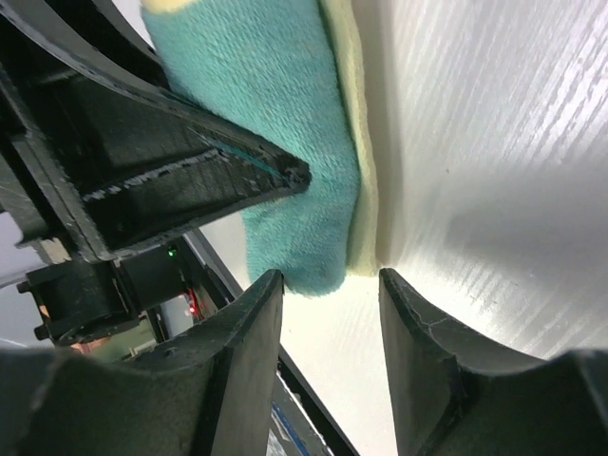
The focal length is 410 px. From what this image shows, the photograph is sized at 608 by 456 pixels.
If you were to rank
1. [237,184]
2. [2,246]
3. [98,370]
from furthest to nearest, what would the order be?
[2,246]
[237,184]
[98,370]

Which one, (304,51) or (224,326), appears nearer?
(224,326)

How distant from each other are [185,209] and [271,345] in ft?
0.21

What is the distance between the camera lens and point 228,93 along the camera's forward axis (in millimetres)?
131

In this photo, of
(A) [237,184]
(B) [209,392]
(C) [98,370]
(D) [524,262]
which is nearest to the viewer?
(C) [98,370]

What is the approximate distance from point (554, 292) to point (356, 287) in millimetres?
101

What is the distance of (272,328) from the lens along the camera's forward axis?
0.12 meters

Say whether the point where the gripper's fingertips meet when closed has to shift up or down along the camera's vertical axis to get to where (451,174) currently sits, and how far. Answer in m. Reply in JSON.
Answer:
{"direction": "up", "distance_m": 0.035}

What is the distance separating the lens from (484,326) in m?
0.14

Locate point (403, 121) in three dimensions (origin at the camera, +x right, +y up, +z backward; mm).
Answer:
(34, 37, -139)

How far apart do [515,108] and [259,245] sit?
0.10m

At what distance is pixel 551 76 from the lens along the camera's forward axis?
9.5 centimetres

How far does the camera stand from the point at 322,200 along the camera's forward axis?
0.490 feet

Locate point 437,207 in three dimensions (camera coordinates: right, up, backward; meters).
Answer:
(0.047, 0.007, -0.140)

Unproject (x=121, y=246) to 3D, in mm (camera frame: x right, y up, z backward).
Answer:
(-64, -7, -149)

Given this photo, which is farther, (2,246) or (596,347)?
(2,246)

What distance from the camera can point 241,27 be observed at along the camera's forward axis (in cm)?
12.2

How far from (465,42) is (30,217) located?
147mm

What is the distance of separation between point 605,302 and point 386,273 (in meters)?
0.06

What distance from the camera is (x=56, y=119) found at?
137 mm

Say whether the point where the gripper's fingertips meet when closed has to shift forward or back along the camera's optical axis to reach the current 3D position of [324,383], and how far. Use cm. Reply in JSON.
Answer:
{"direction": "forward", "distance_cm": 13.2}

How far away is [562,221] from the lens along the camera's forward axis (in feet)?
0.34

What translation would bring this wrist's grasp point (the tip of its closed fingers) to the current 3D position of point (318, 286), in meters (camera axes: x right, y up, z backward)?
(-0.004, -0.006, -0.012)

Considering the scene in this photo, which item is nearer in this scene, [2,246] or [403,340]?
[403,340]

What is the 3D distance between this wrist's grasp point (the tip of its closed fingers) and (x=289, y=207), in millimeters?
29

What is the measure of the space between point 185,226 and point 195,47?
6.1 cm

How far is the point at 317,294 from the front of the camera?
0.537 ft
